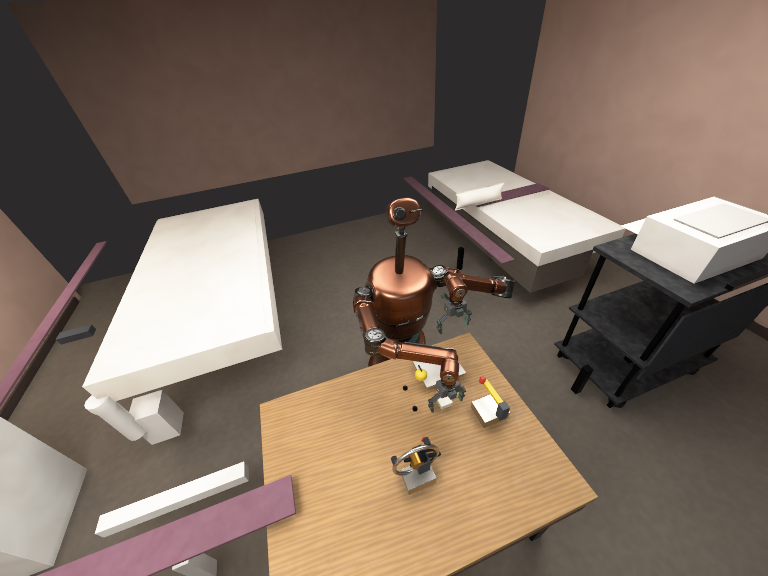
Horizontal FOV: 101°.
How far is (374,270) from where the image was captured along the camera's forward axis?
1824 mm

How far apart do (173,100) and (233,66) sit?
113.8cm

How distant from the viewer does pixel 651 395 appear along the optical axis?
7.575ft

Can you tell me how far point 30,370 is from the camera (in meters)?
2.87

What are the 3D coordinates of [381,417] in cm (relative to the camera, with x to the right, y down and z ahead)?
(-1.2, 61.0, 149.4)

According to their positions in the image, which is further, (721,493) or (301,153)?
(301,153)

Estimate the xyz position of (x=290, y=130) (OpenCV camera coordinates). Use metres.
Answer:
(-1.790, -3.014, 6.076)

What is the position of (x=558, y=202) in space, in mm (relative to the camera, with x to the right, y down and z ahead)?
(1787, -875, 3250)

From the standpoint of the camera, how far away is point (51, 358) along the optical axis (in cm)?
304.7

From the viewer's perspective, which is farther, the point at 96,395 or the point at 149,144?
the point at 149,144

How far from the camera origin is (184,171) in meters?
5.88

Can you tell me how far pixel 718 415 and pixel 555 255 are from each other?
1.51 m

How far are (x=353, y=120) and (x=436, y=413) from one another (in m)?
6.32

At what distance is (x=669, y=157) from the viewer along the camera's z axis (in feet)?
9.53

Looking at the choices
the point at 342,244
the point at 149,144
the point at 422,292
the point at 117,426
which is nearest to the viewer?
the point at 422,292

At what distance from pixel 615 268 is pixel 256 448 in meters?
3.85

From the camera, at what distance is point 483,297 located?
3.24 metres

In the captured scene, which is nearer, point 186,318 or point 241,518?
point 241,518

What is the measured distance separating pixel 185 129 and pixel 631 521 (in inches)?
288.83

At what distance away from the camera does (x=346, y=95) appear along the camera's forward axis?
6.05 meters

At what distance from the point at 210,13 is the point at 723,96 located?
20.801 feet

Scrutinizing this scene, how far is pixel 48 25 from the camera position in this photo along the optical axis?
4.34 meters

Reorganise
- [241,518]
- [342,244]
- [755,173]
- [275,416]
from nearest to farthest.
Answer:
[241,518], [275,416], [755,173], [342,244]
